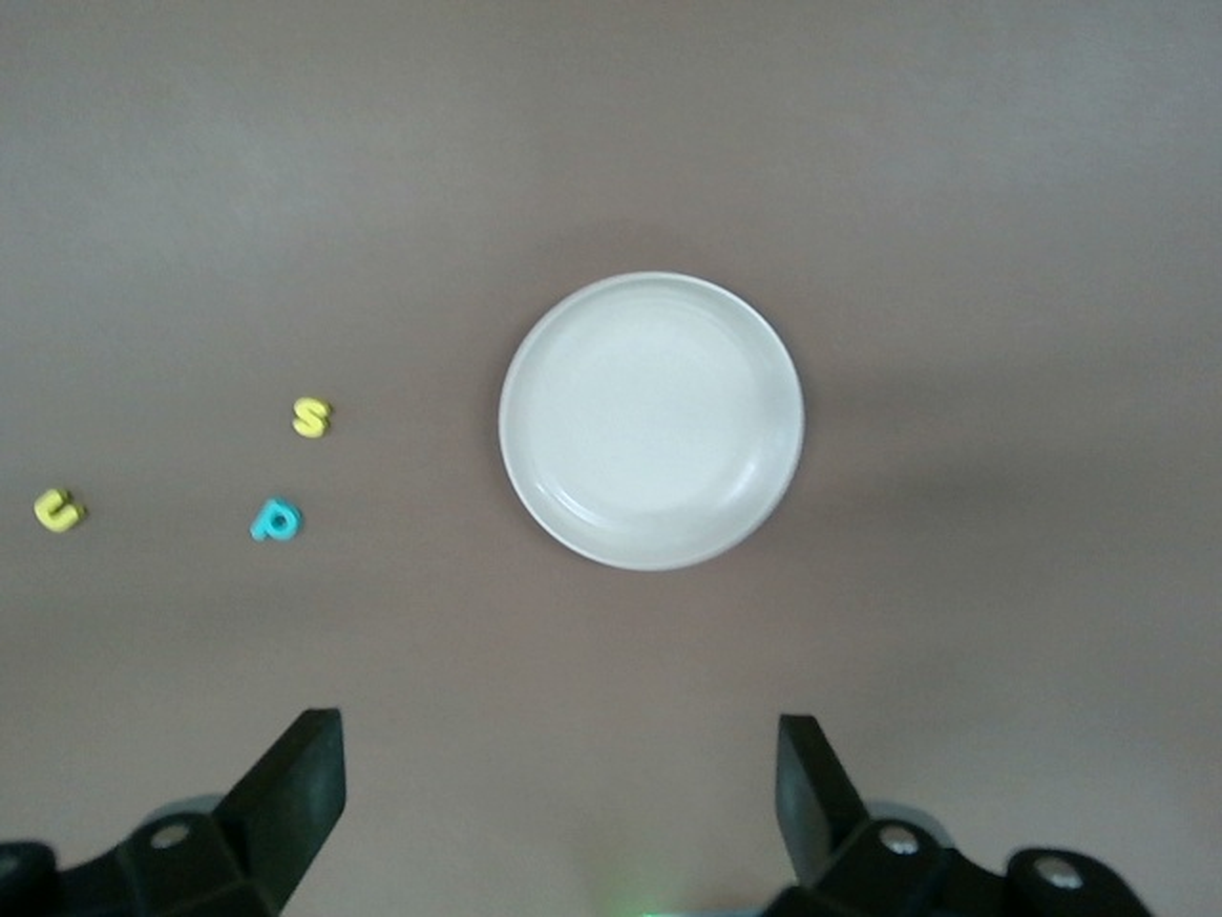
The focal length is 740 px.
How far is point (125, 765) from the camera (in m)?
0.562
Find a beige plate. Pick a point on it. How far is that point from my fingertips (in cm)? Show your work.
Where the fingertips would meet: pixel (567, 730), depth ≈ 16.4 cm
Beige plate: pixel (653, 419), depth ≈ 50.1 cm
Ahead = object depth − fingertip depth = 50.1 − 16.4 = 33.7 cm
Right of the fingertips ≈ 3.7 cm
Down from the fingertips ≈ -8.8 cm
Total distance = √(ahead² + right² + down²) = √(33.7² + 3.7² + (-8.8)²) = 35.0 cm
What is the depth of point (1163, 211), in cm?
48.1
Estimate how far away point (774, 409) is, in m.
0.494
